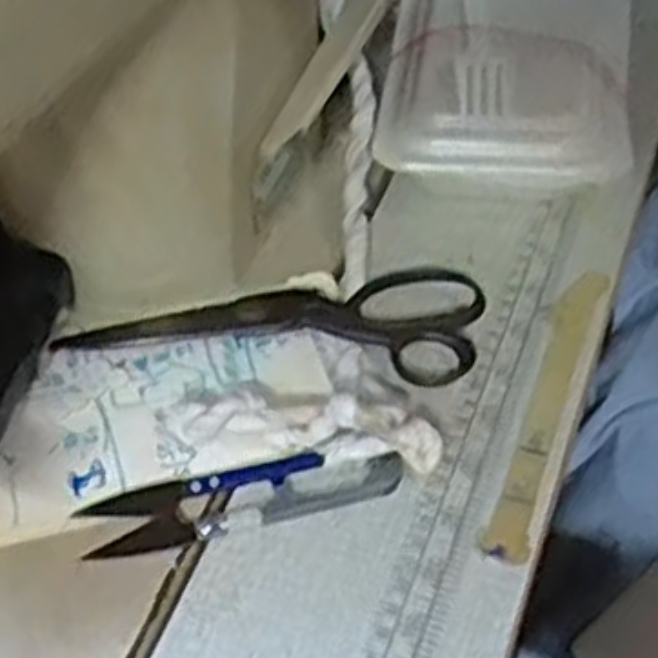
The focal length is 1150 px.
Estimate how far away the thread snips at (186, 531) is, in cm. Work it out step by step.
Edges: (85, 554), (397, 487)
Actual span across the view: about 11.7 cm
Span in pixels = sqrt((397 - 85)^2 + (554 - 487)^2) = 319 px
Depth = focal length * actual span / span in pixels = 1150 * 11.7 / 319 = 42.2 cm
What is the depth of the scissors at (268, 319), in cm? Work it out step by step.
Edges: (66, 335), (464, 373)
Actual span across the view: about 16.7 cm
Span in pixels = sqrt((464 - 66)^2 + (373 - 335)^2) = 400 px
Depth = focal length * actual span / span in pixels = 1150 * 16.7 / 400 = 48.0 cm
